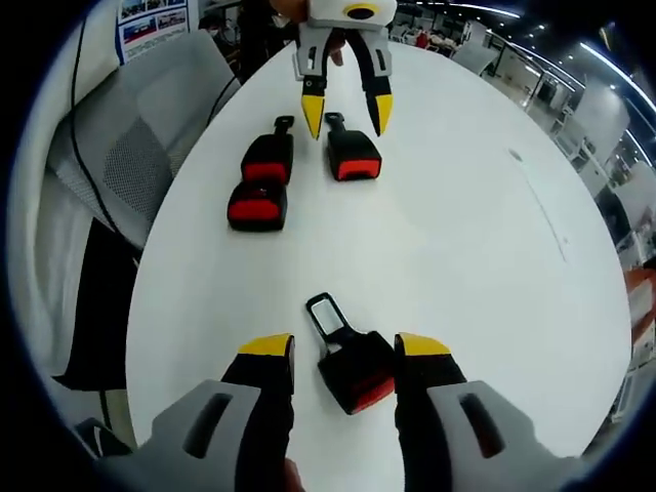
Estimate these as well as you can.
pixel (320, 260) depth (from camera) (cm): 17.8
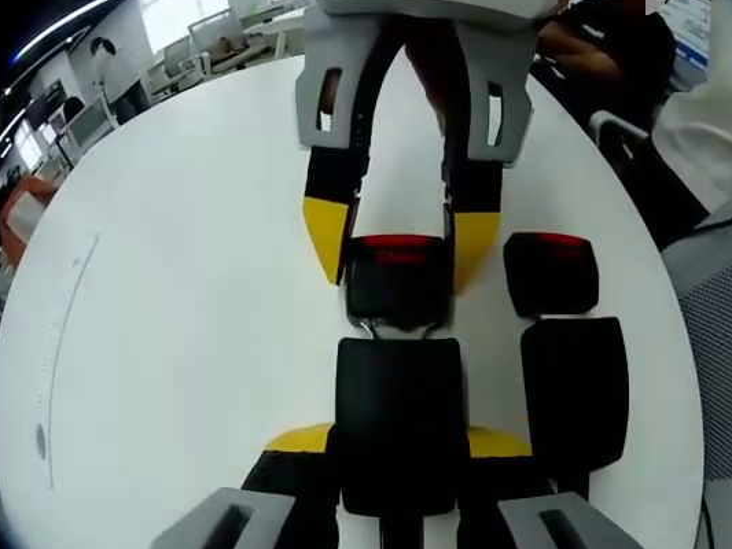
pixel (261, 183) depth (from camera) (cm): 21.5
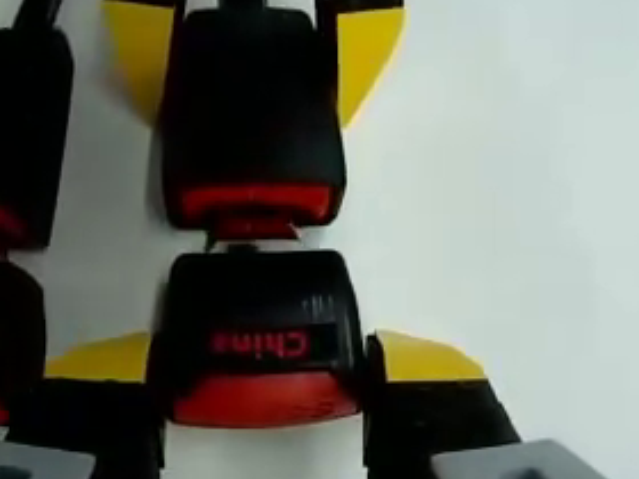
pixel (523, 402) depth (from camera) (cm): 14.3
